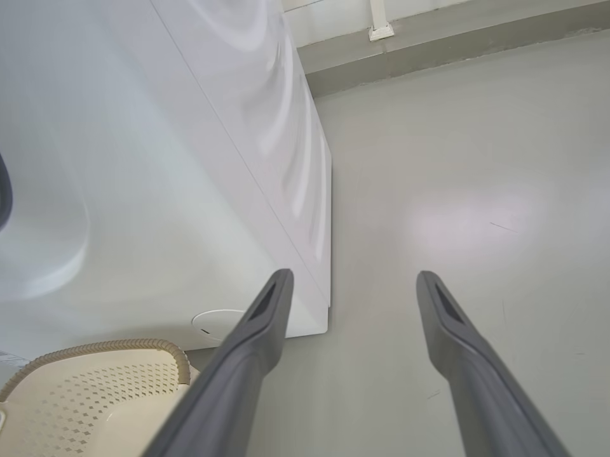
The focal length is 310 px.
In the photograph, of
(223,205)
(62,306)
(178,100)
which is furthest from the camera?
(62,306)

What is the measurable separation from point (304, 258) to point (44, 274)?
0.28m

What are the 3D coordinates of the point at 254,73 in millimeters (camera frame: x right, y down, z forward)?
(-52, -162, 329)

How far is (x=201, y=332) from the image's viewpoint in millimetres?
428

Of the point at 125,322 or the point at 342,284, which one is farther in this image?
the point at 342,284

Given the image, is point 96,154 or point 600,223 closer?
point 96,154

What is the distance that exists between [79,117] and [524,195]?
0.57 metres

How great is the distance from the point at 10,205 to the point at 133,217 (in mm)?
121

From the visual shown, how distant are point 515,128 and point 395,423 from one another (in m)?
0.58

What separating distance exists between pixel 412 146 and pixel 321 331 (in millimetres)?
442

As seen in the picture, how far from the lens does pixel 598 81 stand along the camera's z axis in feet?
1.86

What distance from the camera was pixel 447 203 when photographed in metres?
0.51

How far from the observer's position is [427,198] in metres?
0.54

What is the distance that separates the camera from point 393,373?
37.0cm

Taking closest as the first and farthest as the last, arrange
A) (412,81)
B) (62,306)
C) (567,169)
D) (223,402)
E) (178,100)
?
(223,402), (178,100), (62,306), (567,169), (412,81)

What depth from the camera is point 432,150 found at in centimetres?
61.5

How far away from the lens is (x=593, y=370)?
0.29 meters

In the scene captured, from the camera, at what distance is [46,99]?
0.18 metres

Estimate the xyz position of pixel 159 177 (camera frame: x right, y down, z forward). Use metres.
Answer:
(-0.099, -0.035, 0.224)

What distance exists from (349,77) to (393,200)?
46.8 cm

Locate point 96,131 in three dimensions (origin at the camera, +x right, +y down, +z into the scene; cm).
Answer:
(-12.5, -5.9, 19.8)

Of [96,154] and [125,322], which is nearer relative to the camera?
[96,154]

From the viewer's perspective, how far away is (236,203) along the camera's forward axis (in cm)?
25.1
